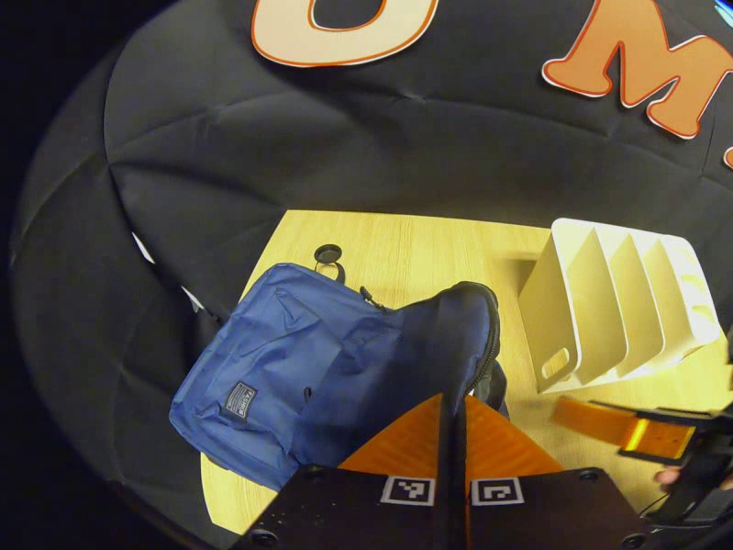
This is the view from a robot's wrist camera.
Input: How far away from the viewer does the wooden table @ (420, 253) sit (cm)? Number only.
Output: 58.5
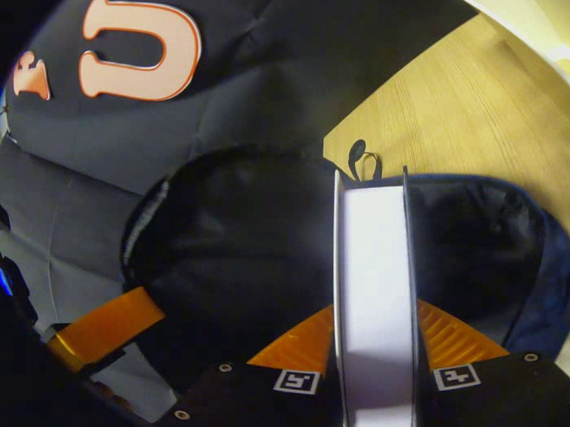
Input: How far away from the viewer does point (383, 284) sit (cm)? Number only.
Output: 10.8
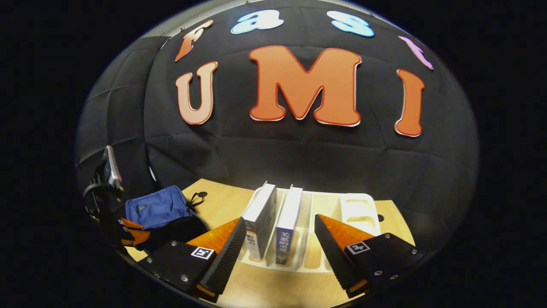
Input: How far away from the viewer does the bookshelf @ (356, 210) sit (cm)? Number only.
Output: 29.6
